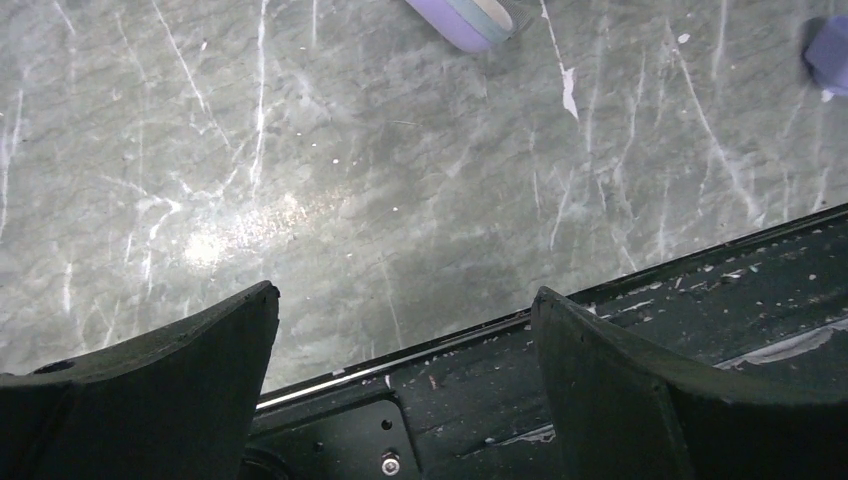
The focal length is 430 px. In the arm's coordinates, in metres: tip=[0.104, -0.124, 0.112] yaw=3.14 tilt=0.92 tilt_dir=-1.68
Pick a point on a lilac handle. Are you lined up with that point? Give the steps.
Lilac handle: pixel (481, 45)
Spot straight below the gripper: (388, 276)
Offset right in the picture ≈ 0.042 m
Offset up in the picture ≈ 0.117 m
Picture right, in the arm's axes = (cos(yaw), sin(yaw)) = (cos(3.14), sin(3.14)) = (-1.000, 0.002)
Picture up, in the arm's axes = (-sin(yaw), cos(yaw)) = (-0.002, -1.000)
Move = offset right × picture right + offset up × picture up = 0.042 × (-1.000, 0.002) + 0.117 × (-0.002, -1.000) = (-0.042, -0.117) m
Goal = tip + move = (0.104, -0.124) + (-0.042, -0.117) = (0.062, -0.241) m
Distance to move = √((-0.042)² + (-0.117)²) = 0.124 m
Lined up (within 0.02 m)? 0.124 ≥ 0.02, so no
